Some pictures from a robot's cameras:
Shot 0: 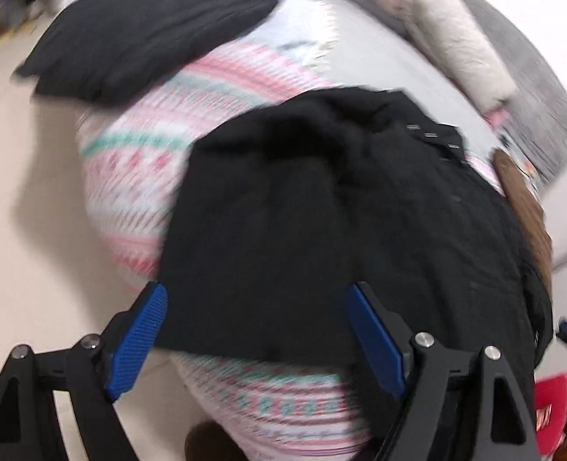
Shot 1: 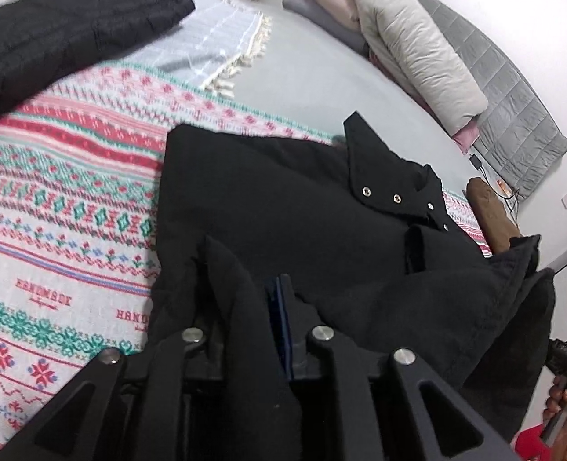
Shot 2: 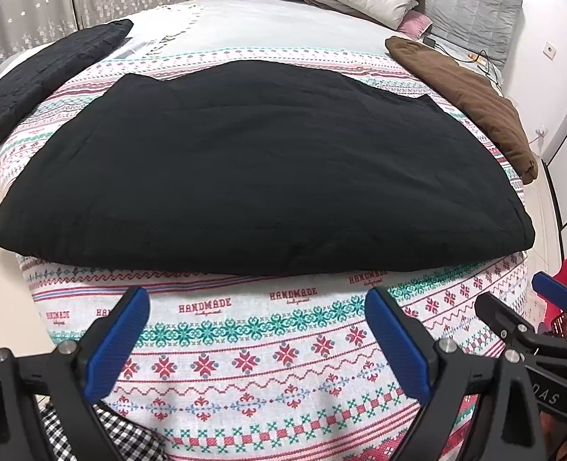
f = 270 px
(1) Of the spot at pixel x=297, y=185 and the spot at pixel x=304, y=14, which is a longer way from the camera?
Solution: spot at pixel x=304, y=14
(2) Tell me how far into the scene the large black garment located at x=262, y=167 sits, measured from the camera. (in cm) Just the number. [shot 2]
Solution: 21.4
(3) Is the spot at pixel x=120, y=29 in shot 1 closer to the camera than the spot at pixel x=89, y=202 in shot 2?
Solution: No.
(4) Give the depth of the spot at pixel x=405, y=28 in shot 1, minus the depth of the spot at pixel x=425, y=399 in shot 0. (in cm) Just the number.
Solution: 81.7
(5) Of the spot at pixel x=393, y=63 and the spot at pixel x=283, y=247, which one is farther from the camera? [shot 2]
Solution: spot at pixel x=393, y=63
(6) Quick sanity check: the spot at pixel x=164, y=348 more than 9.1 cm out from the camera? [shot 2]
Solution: Yes.
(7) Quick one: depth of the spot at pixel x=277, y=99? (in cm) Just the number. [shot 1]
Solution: 38.0
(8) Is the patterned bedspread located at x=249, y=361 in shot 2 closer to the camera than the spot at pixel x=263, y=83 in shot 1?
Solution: Yes.
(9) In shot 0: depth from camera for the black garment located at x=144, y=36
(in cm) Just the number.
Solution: 25.4
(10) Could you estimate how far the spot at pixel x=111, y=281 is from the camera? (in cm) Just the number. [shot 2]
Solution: 19.9
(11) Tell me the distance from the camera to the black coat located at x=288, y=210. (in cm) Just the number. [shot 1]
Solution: 19.7
